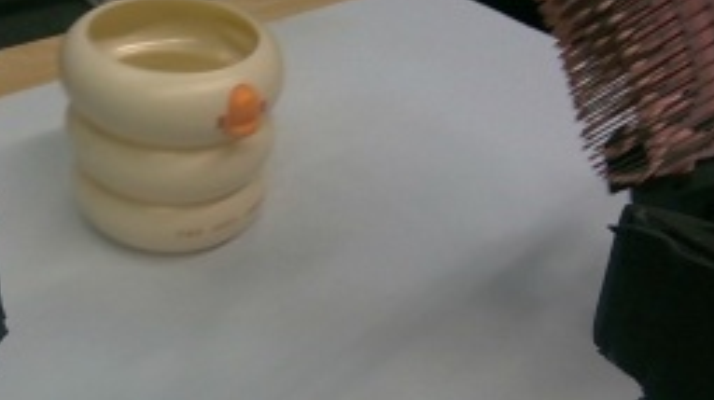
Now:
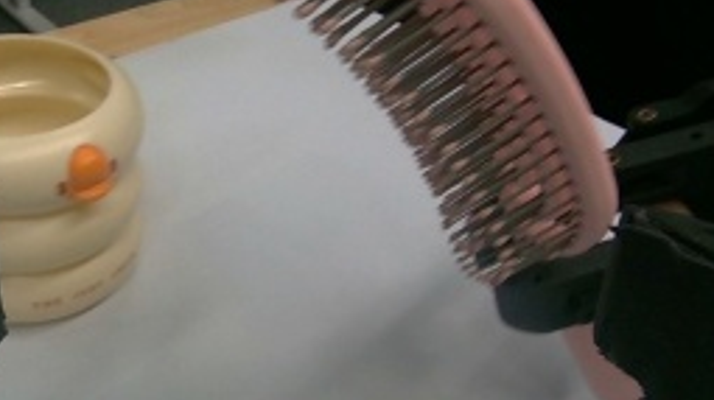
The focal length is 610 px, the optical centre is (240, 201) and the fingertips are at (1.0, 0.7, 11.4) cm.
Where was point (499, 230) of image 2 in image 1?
[640, 137]
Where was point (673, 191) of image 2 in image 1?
out of view
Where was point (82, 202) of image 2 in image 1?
[233, 138]
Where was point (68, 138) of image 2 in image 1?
[227, 78]
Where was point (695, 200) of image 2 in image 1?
out of view
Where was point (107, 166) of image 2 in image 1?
[258, 106]
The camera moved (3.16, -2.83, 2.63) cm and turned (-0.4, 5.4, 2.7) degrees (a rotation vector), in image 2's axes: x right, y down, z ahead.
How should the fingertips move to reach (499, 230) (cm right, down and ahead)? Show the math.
In image 1: (640, 137)
Lens distortion: small
Corrected for the turn = (640, 137) rotated by (0.4, -5.4, -2.7) degrees = (559, 120)
Disparity in y = 120 - 230 = -110 px
Pixels from centre = 120 - 201 = -81 px
Depth = (focal length * move down - pixels from centre * move ahead) / disparity = (610 * (-2.83) - (-81) * 2.63) / (-110) = (-1726.3 - (-213.03)) / (-110) = -1513.27 / (-110) = 13.8 cm
Right of the camera = (x - centre x) * depth / focal length = (499 - 240) * 13.8 / 610 = 5.9 cm
Down from the camera = (y - centre y) * depth / focal length = (230 - 201) * 13.8 / 610 = 0.7 cm
From the fingertips = (right, down, depth) - fingertips = (5.9, 0.7, 13.8) - (1.0, 0.7, 11.4) = (4.9, 0.0, 2.4) cm
Between the fingers? no
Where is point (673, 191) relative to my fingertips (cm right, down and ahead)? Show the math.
In image 1: out of view, so can't triangulate
Depth: about 18.6 cm
Right of the camera = (x - centre x) * depth / focal length = (673 - 240) * 18.6 / 610 = 13.2 cm
Down from the camera = (y - centre y) * depth / focal length = (191 - 201) * 18.6 / 610 = -0.3 cm
From the fingertips = (right, down, depth) - fingertips = (13.2, -0.3, 18.6) - (1.0, 0.7, 11.4) = (12.2, -1.0, 7.2) cm
Between the fingers? no
